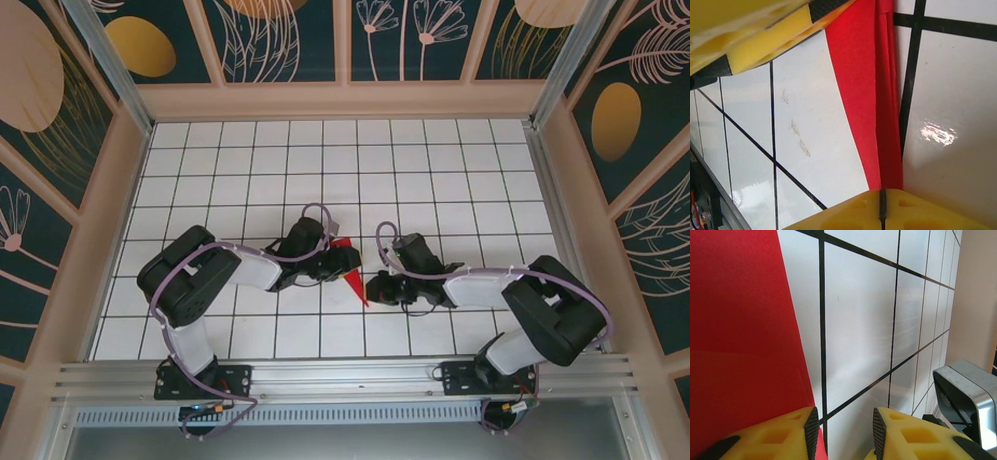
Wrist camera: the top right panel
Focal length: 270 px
**on the wrist cam picture how far up or down is the layered red paper plane located at (864, 82) from where the fingers aim
Use metres. No need to be exact. Just the number. Count up as positive.**
0.04

**How far into the scene is the layered red paper plane located at (864, 82), counting from the camera? Use metres. No need to be exact. Just the number.**
0.10

